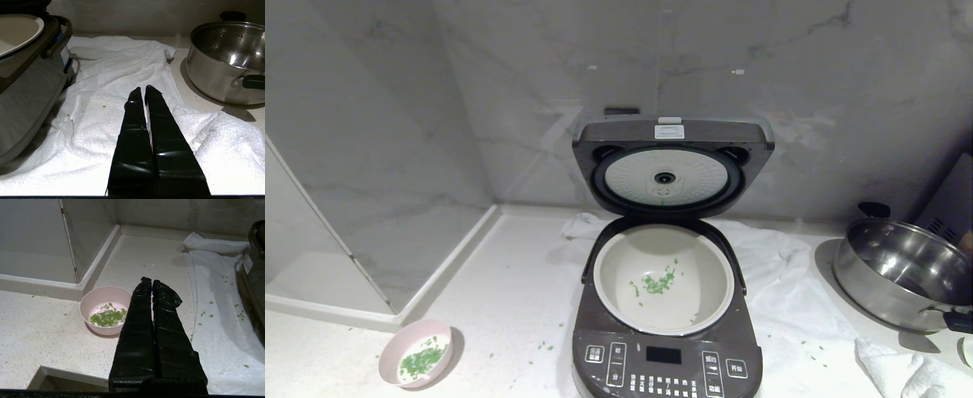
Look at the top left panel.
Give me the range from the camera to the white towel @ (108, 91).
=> 45.8 cm
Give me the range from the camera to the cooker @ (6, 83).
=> 25.1 cm
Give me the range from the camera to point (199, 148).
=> 28.3 cm
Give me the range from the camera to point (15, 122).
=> 27.7 cm
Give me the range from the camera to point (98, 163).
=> 31.9 cm
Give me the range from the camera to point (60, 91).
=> 40.9 cm
